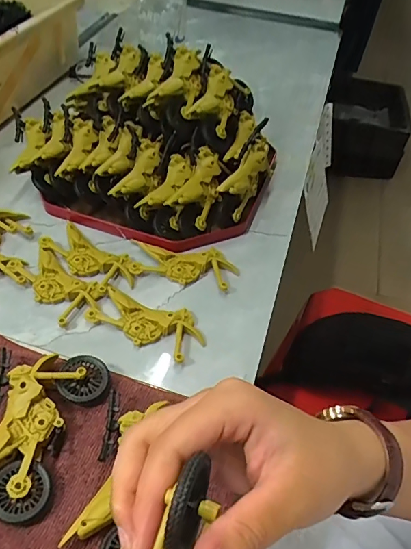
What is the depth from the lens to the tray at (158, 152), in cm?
48.5
